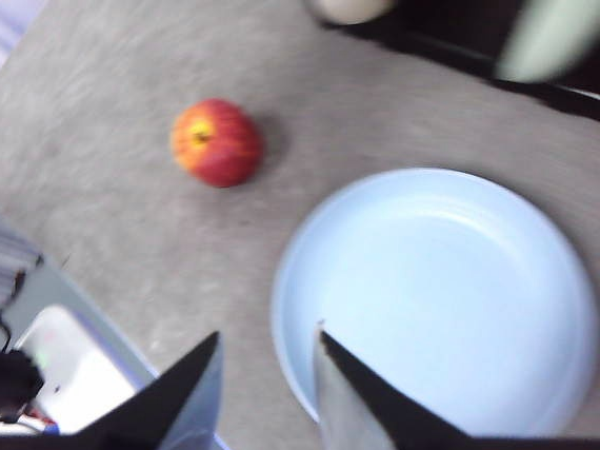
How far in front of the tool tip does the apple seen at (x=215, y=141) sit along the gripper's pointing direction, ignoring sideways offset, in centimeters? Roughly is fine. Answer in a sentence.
The remaining forward travel before the fingers are even with the apple seen at (x=215, y=141) is 27 cm.
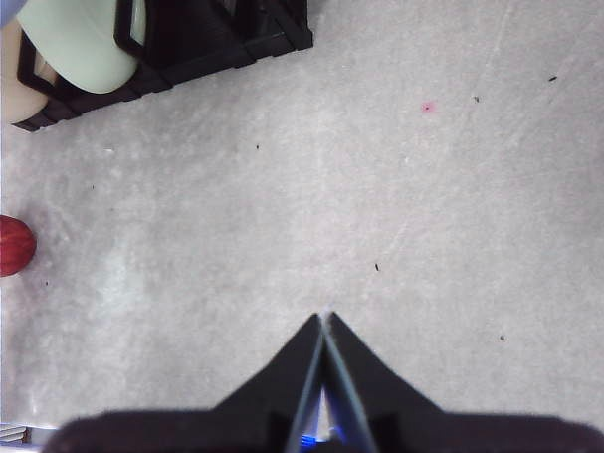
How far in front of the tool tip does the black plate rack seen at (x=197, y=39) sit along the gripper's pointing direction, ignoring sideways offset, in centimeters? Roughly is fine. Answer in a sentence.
The remaining forward travel before the fingers are even with the black plate rack seen at (x=197, y=39) is 39 cm.
